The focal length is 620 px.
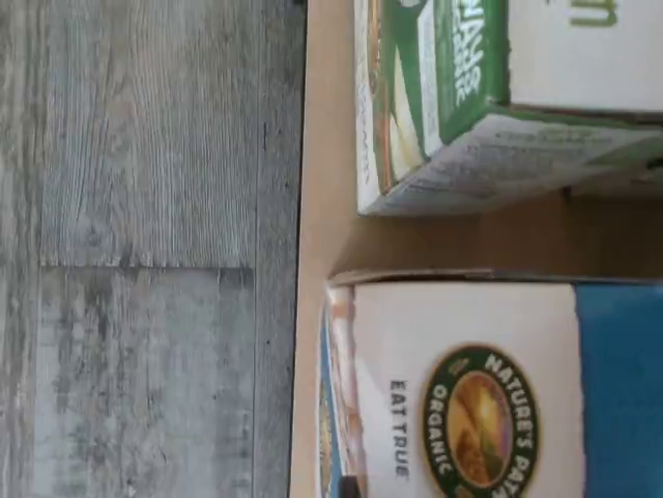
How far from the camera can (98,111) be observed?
39.6cm

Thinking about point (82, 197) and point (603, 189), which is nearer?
point (603, 189)

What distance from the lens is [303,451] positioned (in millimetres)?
317

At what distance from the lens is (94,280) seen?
391 mm

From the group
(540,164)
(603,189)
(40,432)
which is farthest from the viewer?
(40,432)

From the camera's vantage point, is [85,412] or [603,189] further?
[85,412]

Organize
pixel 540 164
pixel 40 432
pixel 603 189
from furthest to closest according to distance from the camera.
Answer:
pixel 40 432, pixel 603 189, pixel 540 164

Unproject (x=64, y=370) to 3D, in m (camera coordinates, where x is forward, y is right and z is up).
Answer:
(0.387, -0.170, -0.068)

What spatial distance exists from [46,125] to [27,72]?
3.6 centimetres

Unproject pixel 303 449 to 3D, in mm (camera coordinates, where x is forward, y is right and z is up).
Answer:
(317, -19, -96)

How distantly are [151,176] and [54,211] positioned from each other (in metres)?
0.063

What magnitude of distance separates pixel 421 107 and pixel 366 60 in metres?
0.102

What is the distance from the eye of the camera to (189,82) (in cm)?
40.0

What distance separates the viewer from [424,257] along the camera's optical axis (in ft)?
1.055

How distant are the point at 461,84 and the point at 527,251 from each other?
20.7 centimetres

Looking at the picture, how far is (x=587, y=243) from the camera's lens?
0.328 m

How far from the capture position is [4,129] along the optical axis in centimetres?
39.3

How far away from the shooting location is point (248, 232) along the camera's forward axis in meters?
0.398

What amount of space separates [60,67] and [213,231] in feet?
0.461

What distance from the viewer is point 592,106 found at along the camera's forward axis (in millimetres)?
123

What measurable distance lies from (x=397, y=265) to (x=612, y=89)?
0.663ft

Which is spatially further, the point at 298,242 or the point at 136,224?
the point at 136,224

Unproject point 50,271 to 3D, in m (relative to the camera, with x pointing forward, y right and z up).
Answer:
(0.389, -0.180, -0.007)
